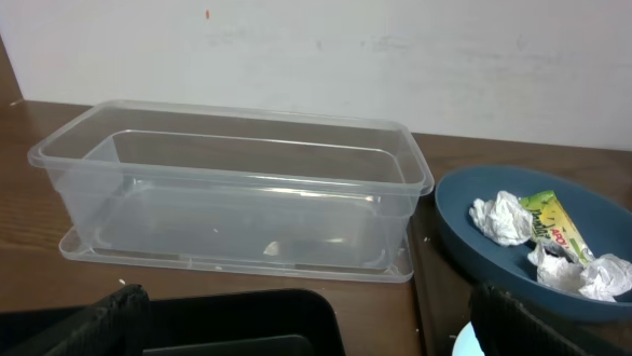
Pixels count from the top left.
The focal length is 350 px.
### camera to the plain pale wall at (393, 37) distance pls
54.2 cm.

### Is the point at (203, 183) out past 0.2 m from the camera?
Yep.

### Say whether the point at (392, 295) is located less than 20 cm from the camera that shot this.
Nope.

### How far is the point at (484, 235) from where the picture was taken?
37.6 cm.

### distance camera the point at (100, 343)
7.2 cm.

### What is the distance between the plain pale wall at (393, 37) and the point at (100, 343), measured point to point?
55.8 cm.

